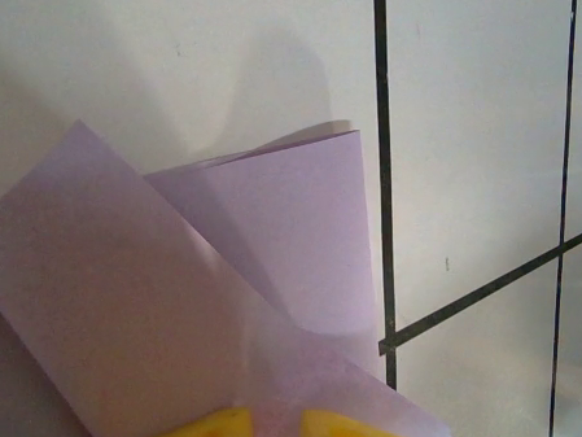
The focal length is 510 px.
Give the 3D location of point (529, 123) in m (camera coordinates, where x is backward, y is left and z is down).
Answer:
(-0.160, -0.072, -0.028)

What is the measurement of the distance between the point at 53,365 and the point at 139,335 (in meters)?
0.013

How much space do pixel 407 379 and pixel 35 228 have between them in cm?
9.8

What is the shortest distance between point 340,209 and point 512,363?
104 millimetres

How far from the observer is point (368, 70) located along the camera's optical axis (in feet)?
0.352

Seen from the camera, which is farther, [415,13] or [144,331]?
[415,13]

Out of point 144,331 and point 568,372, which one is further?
point 568,372

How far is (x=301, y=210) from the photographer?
98 mm

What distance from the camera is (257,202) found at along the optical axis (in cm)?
9.0

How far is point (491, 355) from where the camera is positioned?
0.159 meters

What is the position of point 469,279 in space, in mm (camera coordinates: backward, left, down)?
(-145, -50, 17)

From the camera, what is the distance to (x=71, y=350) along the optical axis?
69 millimetres

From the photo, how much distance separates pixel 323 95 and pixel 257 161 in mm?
20

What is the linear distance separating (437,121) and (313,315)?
0.058 m

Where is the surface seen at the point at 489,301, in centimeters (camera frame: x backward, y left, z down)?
(-15.4, -5.9, 2.5)

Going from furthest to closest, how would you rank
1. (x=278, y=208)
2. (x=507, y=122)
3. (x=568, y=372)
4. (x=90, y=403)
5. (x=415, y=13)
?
(x=568, y=372) → (x=507, y=122) → (x=415, y=13) → (x=278, y=208) → (x=90, y=403)

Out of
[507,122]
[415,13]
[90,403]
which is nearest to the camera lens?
[90,403]

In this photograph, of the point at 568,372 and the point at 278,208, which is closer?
the point at 278,208

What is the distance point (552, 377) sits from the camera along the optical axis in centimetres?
19.8

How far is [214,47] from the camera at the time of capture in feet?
0.268

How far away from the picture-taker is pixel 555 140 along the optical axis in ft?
0.572

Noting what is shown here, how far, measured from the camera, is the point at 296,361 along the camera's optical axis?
94mm

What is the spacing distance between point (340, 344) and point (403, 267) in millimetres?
26
